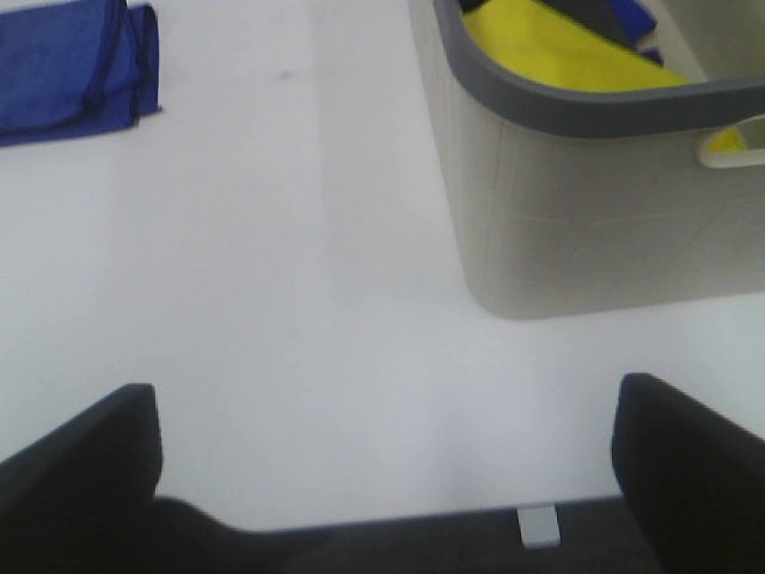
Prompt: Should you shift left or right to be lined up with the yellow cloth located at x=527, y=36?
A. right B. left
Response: A. right

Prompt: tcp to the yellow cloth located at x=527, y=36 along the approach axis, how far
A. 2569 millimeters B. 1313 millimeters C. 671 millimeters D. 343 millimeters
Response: D. 343 millimeters

